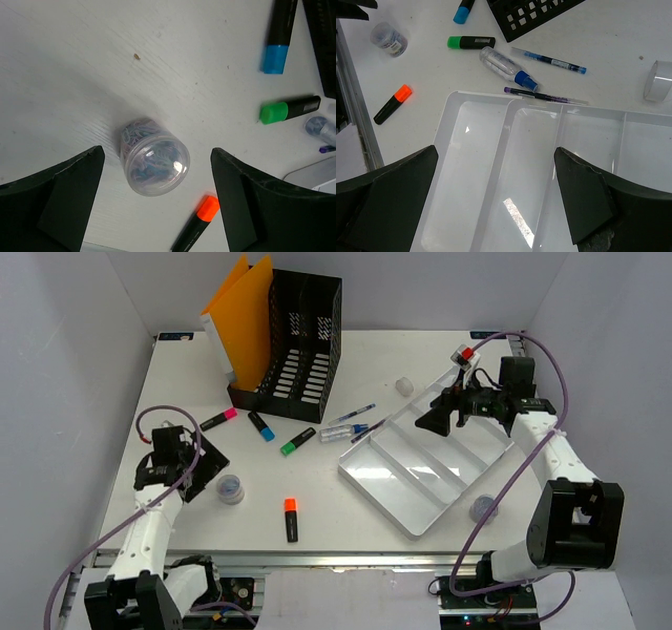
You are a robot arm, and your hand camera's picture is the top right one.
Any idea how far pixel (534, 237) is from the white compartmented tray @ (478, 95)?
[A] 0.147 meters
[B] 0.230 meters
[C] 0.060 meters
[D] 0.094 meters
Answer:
[B] 0.230 meters
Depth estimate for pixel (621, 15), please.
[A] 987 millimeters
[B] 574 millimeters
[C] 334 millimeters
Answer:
[C] 334 millimeters
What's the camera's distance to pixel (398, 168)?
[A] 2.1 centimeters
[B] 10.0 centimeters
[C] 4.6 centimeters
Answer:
[B] 10.0 centimeters
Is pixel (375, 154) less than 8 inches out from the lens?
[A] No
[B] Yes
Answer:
[A] No
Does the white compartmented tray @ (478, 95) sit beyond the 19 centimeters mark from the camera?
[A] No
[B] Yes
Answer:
[B] Yes
